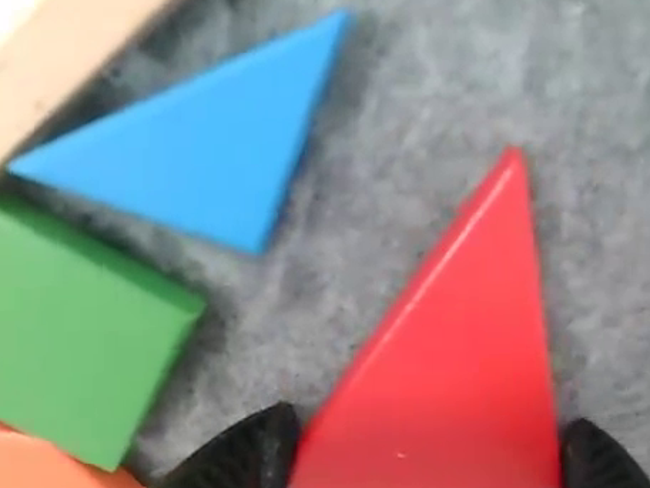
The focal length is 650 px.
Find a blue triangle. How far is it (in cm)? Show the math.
Pixel: (204, 143)
Opposite edges: (175, 86), (250, 251)
Apparent size = √((250 − 175)² + (251 − 86)²) = 181 px
Real size ≈ 2.3 cm
Depth = focal length × real size ÷ apparent size = 650 × 2.3 ÷ 181 = 8.3 cm
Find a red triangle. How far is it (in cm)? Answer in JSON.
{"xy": [468, 397], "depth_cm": 10.6}
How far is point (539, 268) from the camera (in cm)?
10.5
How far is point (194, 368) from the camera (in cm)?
11.4
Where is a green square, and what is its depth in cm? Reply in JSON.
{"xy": [53, 328], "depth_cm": 10.1}
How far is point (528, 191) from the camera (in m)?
0.091
